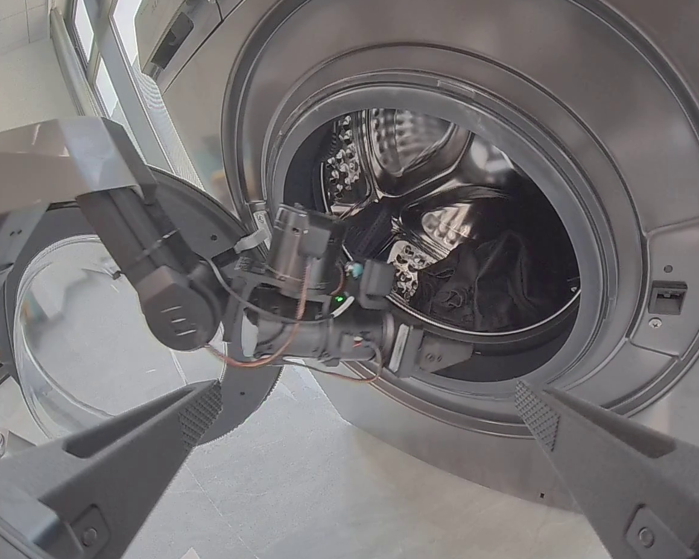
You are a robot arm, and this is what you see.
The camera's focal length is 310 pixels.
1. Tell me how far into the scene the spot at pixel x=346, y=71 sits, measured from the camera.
around 17.5 cm
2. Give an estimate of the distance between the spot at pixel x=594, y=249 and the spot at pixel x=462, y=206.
around 38.4 cm
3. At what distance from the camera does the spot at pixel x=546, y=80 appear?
around 11.3 cm
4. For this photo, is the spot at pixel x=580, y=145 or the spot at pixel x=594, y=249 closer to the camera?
the spot at pixel x=580, y=145
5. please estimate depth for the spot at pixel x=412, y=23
around 13.1 cm
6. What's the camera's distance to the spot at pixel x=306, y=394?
around 80.9 cm
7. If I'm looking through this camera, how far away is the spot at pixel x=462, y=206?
around 51.2 cm
